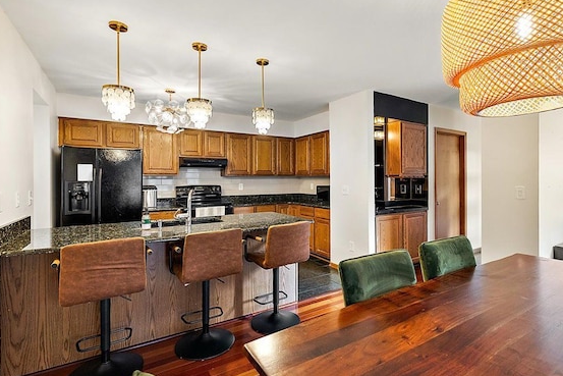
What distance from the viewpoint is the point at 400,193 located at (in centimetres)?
425

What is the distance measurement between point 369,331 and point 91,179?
3592 millimetres

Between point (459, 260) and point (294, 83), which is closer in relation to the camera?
point (459, 260)

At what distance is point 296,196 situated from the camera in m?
5.89

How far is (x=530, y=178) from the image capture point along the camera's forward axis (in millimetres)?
2989

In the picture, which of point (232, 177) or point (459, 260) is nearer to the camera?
point (459, 260)

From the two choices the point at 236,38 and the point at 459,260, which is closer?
the point at 459,260

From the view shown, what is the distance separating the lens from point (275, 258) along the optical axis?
2.37 metres

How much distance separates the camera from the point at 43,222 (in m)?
3.40

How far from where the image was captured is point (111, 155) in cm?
369

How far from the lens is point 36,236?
213cm

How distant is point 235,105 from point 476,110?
12.0 feet

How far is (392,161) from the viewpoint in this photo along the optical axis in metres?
4.01

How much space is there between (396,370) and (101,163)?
3790 mm

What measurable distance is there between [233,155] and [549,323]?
4.43 meters

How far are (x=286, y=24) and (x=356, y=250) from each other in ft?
9.23

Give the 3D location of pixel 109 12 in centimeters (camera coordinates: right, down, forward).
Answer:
(-114, -117, 201)

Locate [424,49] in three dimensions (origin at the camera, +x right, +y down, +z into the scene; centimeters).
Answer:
(124, -121, 251)

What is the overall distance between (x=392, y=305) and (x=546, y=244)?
2851 mm

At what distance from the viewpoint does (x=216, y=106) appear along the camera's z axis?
14.8 ft

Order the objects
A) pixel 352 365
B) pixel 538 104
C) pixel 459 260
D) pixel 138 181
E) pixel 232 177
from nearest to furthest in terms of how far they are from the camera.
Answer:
pixel 352 365
pixel 538 104
pixel 459 260
pixel 138 181
pixel 232 177

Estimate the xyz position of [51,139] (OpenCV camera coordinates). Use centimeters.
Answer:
(-264, -57, 355)

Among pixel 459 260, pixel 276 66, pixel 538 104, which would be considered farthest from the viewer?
pixel 276 66
